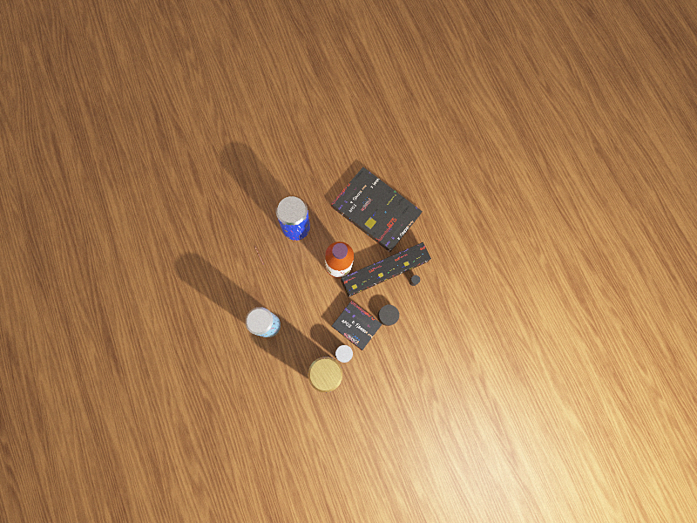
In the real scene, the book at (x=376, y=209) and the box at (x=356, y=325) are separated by 28 centimetres, point to point.
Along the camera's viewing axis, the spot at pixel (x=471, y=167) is 102 centimetres out.
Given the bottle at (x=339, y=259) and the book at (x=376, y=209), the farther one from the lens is the book.
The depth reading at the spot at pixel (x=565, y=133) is 105 centimetres.
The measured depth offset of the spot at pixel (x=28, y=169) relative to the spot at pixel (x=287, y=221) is 13 centimetres.
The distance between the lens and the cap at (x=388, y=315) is 90 centimetres.
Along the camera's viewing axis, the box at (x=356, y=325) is 89 centimetres out.
